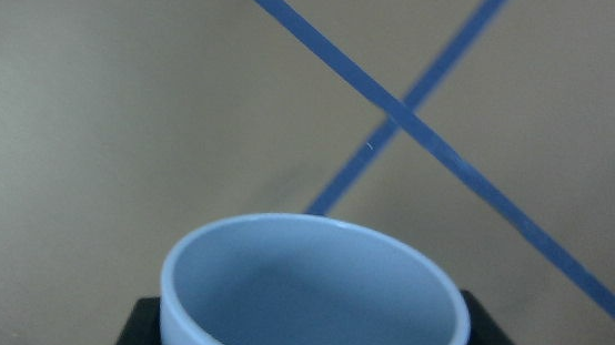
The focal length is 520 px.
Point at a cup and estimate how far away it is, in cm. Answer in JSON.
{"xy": [280, 301], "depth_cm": 16.7}
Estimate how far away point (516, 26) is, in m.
0.271
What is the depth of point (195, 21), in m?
0.264
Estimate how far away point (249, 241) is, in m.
0.166
